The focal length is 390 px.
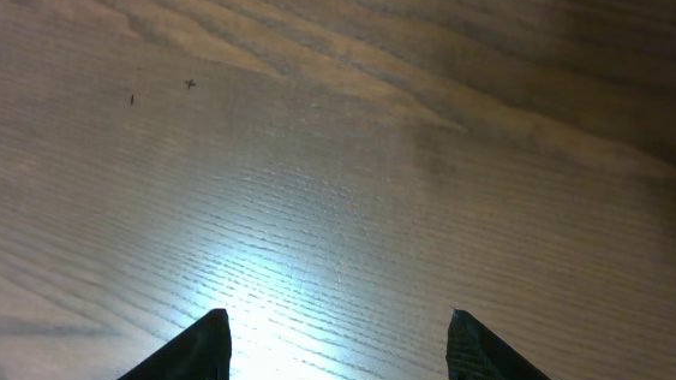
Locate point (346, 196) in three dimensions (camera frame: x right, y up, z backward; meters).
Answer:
(0.005, -0.004, -0.226)

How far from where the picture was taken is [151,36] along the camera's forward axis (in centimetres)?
23.3

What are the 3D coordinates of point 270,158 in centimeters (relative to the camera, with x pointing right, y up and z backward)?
(-3.9, 1.9, -22.9)

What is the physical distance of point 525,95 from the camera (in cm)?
21.4

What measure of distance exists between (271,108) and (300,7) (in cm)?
5.9

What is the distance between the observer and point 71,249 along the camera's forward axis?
0.245 metres

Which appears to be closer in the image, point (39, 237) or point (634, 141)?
point (634, 141)

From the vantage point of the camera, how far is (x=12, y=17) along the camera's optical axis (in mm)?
241

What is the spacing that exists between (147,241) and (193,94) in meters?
0.094

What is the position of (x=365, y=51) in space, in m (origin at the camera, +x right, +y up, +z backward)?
(0.016, 0.078, -0.221)

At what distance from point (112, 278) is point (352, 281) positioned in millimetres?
151

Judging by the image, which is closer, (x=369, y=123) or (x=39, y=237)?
(x=369, y=123)

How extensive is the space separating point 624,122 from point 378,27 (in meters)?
0.144

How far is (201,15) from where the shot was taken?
0.752 ft

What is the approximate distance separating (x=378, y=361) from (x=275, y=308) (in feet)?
0.227

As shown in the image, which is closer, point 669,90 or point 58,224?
point 669,90

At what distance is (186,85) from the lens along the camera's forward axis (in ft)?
0.762

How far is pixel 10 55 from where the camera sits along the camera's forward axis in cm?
24.2

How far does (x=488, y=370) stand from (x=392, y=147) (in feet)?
0.518

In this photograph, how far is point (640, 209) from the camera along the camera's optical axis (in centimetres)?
21.1

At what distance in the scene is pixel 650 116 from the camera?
0.208 m
